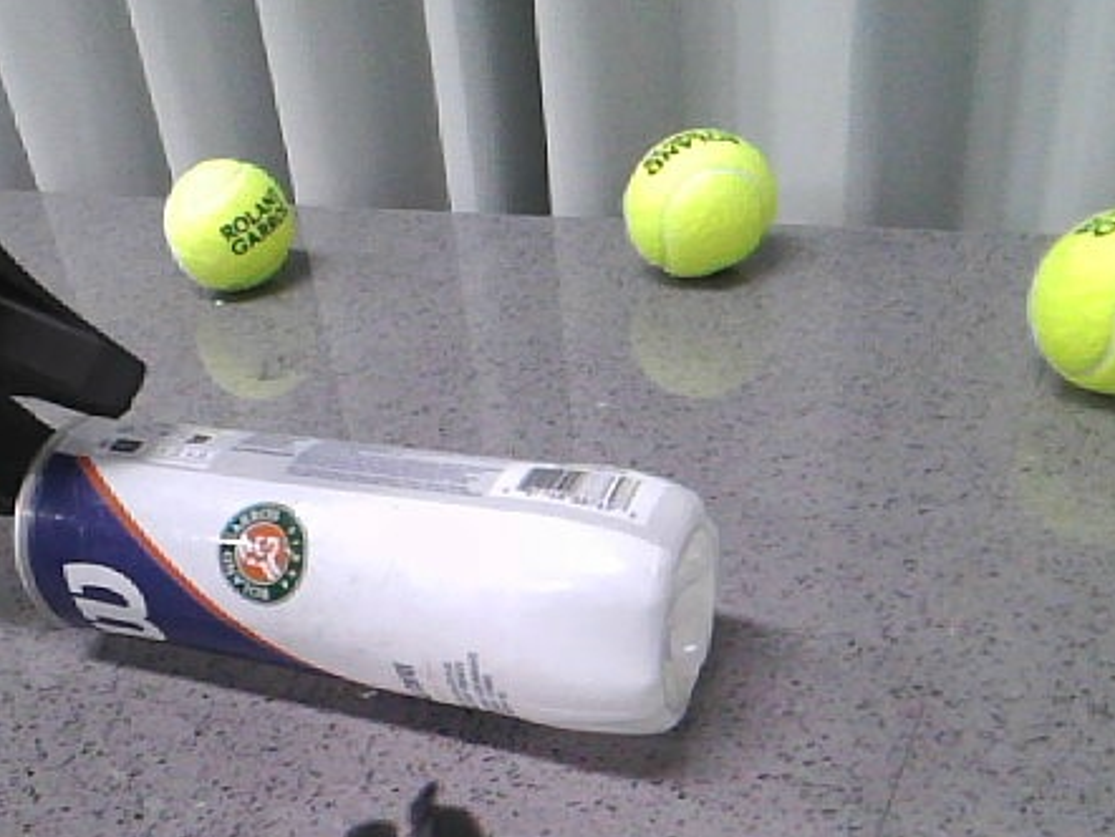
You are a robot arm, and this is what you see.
Estimate the camera's range to the Wilson tennis ball located at (228, 213). Use inches.
Answer: 25.0 inches
Jaw opening for the Wilson tennis ball located at (228, 213)? Use inches.
Answer: 2.6 inches
